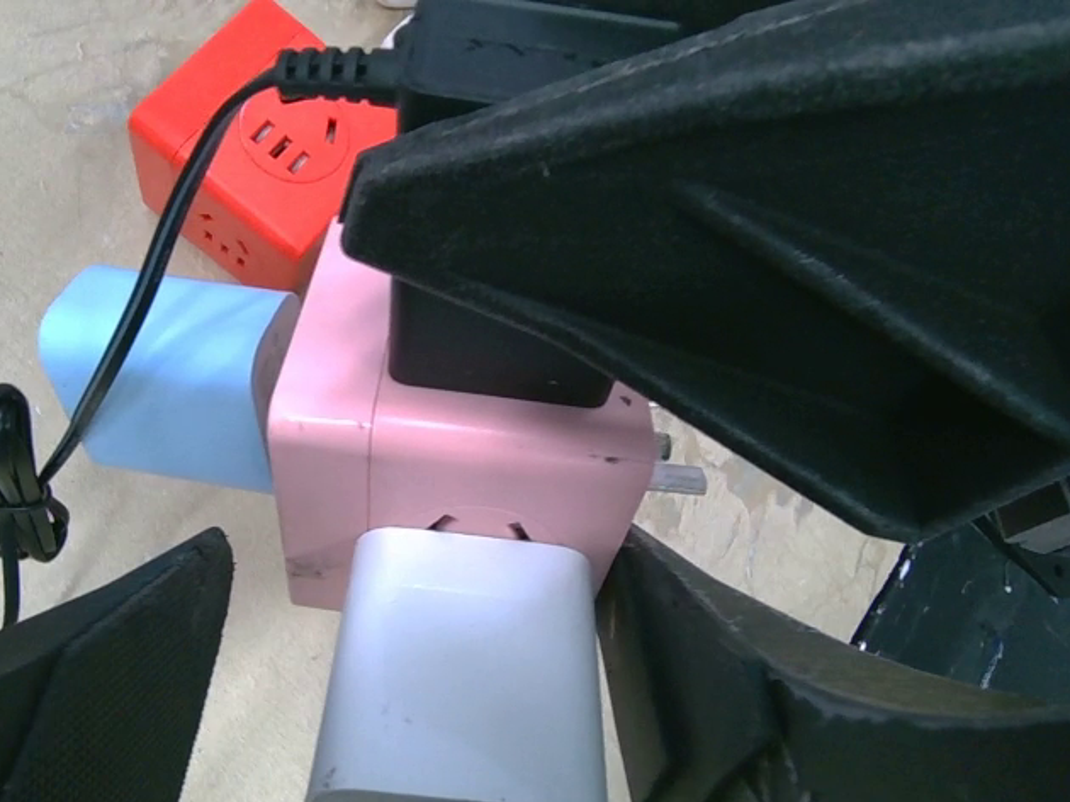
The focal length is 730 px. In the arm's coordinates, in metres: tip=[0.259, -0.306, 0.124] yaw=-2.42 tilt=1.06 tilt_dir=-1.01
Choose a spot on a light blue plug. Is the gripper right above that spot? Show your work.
Light blue plug: at (185, 355)
Going straight down, the gripper lands at: (420, 534)
Error right in the image ≈ -0.046 m
Error up in the image ≈ 0.028 m
Image right, in the arm's axes = (cos(yaw), sin(yaw)) = (cos(-2.42), sin(-2.42)) = (-0.751, -0.661)
Image up, in the arm's axes = (-sin(yaw), cos(yaw)) = (0.661, -0.751)
Move = error right × image right + error up × image up = -0.046 × (-0.751, -0.661) + 0.028 × (0.661, -0.751) = (0.053, 0.009) m
New position = tip + move = (0.259, -0.306) + (0.053, 0.009) = (0.312, -0.297) m
Distance to move = √(0.053² + 0.009²) = 0.054 m
Lined up (within 0.02 m)? 0.054 ≥ 0.02, so no
